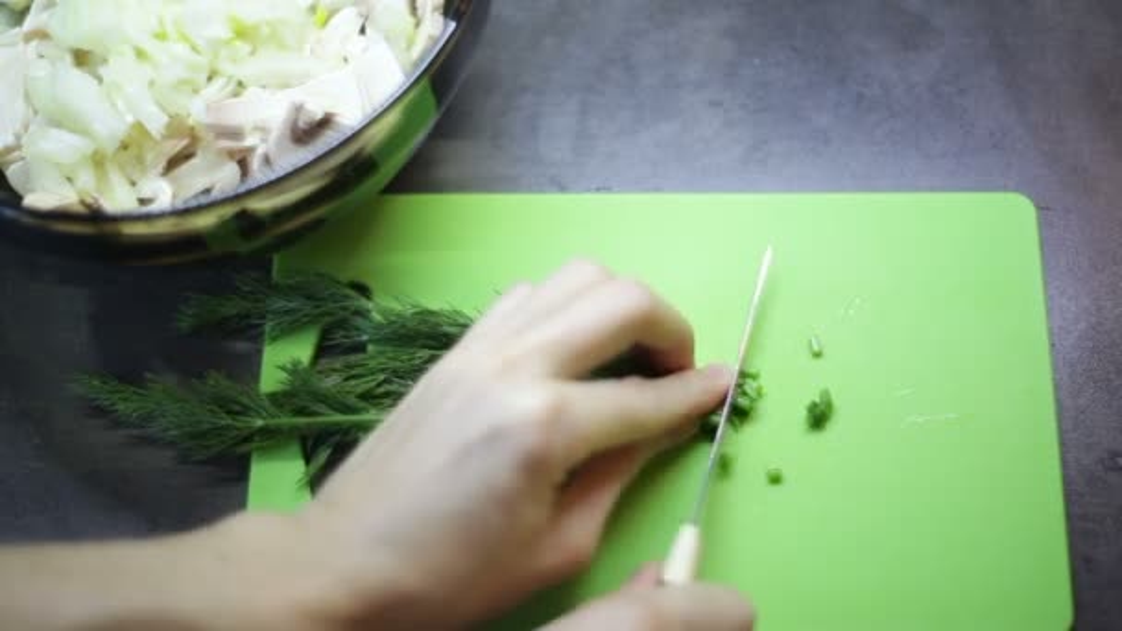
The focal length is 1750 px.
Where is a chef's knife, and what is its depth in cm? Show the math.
Pixel: (692, 526)
Edges: (678, 582), (770, 246)
Size in pixels = √((770 − 678)² + (582 − 246)²) = 348 px
Actual size ≈ 14.5 cm
Depth = focal length × actual size ÷ size in pixels = 1750 × 14.5 ÷ 348 = 72.9 cm
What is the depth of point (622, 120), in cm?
88.8
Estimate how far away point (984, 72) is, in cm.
88.3
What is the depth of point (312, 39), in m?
0.84
